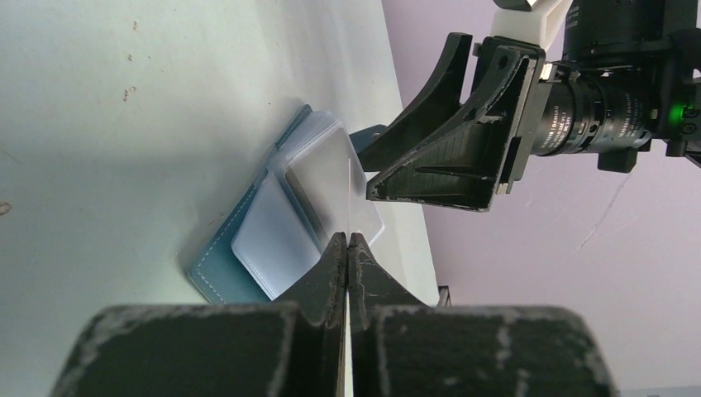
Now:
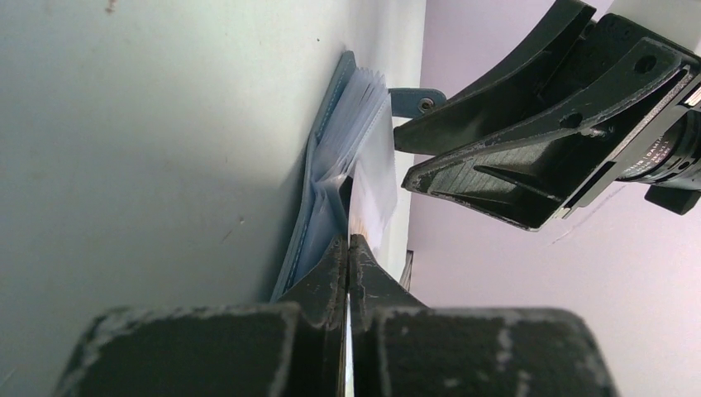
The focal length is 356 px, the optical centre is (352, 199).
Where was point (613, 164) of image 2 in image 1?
[520, 139]
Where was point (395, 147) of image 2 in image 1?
[358, 170]
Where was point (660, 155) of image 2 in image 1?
[564, 124]
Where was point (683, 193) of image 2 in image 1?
[622, 154]
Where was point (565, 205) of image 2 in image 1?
[500, 181]
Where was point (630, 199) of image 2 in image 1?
[642, 185]
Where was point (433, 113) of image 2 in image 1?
[379, 138]
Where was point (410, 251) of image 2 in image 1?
[444, 287]
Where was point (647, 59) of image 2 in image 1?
[504, 59]
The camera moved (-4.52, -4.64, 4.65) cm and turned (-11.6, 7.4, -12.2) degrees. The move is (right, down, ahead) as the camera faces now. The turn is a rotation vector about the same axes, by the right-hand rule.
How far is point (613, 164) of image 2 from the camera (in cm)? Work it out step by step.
In image 1: (520, 139)
Lens distortion: small
Corrected for the turn = (520, 139) rotated by (11.6, -7.4, 12.2) degrees = (489, 100)
Disparity in x = 489 - 613 = -124 px
Pixels from centre = 489 - 352 = 137 px
Depth = (focal length * move right - pixels from centre * move ahead) / disparity = (356 * (-4.52) - 137 * 4.65) / (-124) = (-1609.12 - 637.05) / (-124) = -2246.17 / (-124) = 18.1 cm
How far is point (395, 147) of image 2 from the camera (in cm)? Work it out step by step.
In image 1: (358, 170)
Lens distortion: small
Corrected for the turn = (358, 170) rotated by (11.6, -7.4, 12.2) degrees = (326, 92)
Disparity in x = 326 - 395 = -69 px
Pixels from centre = 326 - 352 = -26 px
Depth = (focal length * move right - pixels from centre * move ahead) / disparity = (356 * (-4.52) - (-26) * 4.65) / (-69) = (-1609.12 - (-120.9)) / (-69) = -1488.22 / (-69) = 21.6 cm
